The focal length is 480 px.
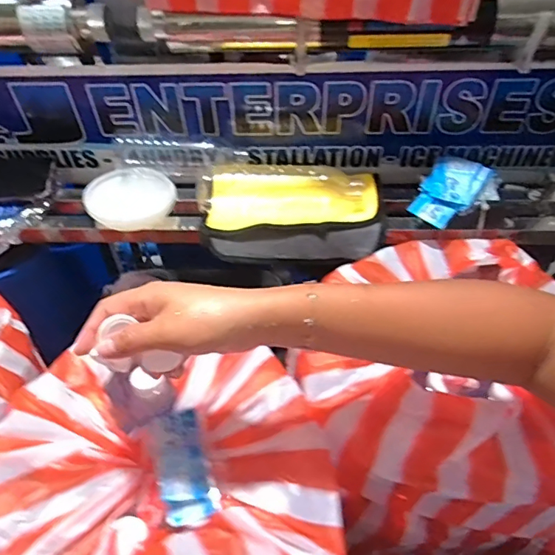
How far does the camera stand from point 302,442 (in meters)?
0.46

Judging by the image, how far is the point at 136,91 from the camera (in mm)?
604

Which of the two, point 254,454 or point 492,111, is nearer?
point 254,454

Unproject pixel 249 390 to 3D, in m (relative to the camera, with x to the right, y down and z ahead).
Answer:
(-0.029, 0.114, 0.487)

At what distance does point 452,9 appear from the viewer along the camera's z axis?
50.5 centimetres

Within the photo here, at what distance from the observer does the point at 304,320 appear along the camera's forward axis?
351 millimetres

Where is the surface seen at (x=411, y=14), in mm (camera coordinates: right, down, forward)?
(139, -273, 498)

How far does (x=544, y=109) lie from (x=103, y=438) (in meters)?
0.64

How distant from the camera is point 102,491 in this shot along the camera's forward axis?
424 mm

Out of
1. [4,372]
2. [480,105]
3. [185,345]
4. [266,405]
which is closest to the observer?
[185,345]

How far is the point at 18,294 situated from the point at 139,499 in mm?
505

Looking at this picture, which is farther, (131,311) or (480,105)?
(480,105)

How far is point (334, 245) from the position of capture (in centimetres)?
61.1

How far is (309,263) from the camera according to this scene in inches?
24.33

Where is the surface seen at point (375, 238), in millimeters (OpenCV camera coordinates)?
(123, -49, 604)

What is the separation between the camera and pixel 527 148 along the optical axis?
64.9 cm

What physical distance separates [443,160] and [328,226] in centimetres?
18.1

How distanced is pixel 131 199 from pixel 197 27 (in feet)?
0.75

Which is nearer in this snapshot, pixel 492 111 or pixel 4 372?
pixel 4 372

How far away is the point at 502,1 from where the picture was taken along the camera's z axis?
19.97 inches

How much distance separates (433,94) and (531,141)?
159mm

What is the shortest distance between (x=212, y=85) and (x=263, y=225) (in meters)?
0.18

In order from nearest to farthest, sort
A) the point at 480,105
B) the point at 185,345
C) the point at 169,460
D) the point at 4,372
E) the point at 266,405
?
1. the point at 185,345
2. the point at 169,460
3. the point at 266,405
4. the point at 4,372
5. the point at 480,105
